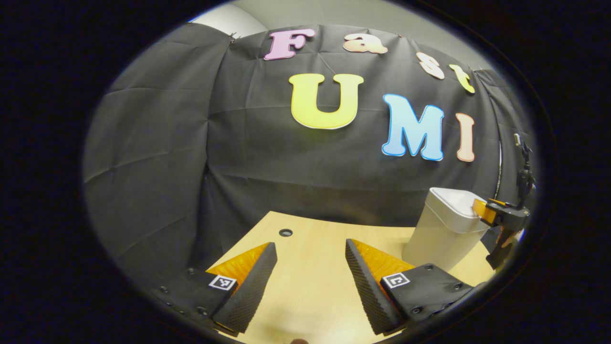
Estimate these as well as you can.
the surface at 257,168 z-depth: 0.776 m
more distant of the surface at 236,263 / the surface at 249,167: The surface at 249,167
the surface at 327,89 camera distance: 0.638 m
